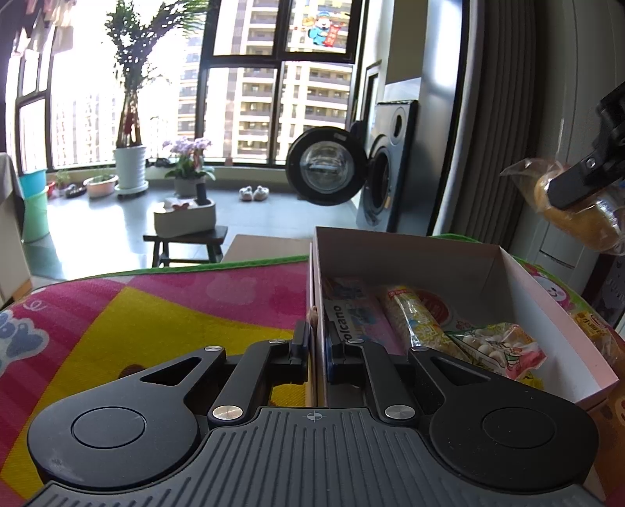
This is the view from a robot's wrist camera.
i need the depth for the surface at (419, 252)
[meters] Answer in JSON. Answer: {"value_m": 0.262}
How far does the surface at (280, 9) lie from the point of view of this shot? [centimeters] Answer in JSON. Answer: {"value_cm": 181.6}
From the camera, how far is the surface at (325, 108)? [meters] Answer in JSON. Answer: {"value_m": 2.298}
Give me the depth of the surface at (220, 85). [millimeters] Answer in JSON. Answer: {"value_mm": 2141}
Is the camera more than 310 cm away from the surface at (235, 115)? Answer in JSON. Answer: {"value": false}
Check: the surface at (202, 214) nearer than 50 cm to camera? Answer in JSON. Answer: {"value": false}
